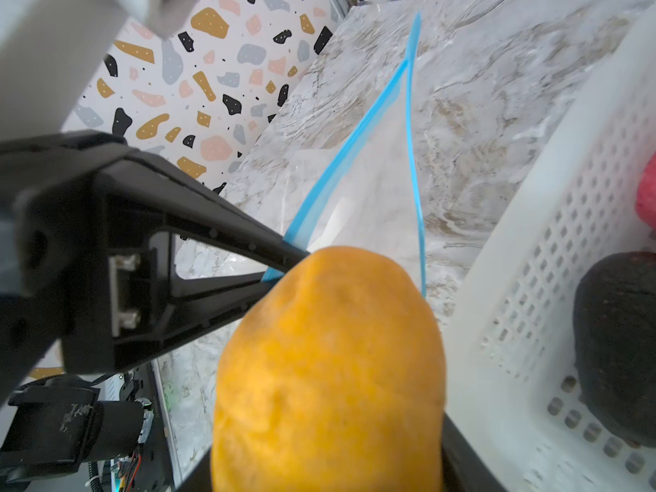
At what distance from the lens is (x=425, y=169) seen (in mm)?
305

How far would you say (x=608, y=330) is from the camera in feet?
0.44

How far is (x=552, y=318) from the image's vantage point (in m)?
0.17

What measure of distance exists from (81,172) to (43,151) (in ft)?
0.08

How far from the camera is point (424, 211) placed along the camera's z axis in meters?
0.28

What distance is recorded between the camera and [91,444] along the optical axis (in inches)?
13.42

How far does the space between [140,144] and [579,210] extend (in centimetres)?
64.1

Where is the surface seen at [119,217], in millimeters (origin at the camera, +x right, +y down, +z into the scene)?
(-60, -8, 82)

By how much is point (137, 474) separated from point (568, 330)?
50.1 cm

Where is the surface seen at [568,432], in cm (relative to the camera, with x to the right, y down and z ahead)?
(15.0, 10.9, 16.6)

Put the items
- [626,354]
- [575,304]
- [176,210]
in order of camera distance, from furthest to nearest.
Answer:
[575,304]
[626,354]
[176,210]

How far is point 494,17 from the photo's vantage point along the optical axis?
333 millimetres

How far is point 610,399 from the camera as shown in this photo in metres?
0.13

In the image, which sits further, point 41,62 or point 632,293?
point 632,293

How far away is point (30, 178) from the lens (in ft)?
0.22

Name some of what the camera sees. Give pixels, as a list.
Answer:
- yellow-orange ball [326,362]

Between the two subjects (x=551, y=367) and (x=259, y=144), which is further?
(x=259, y=144)
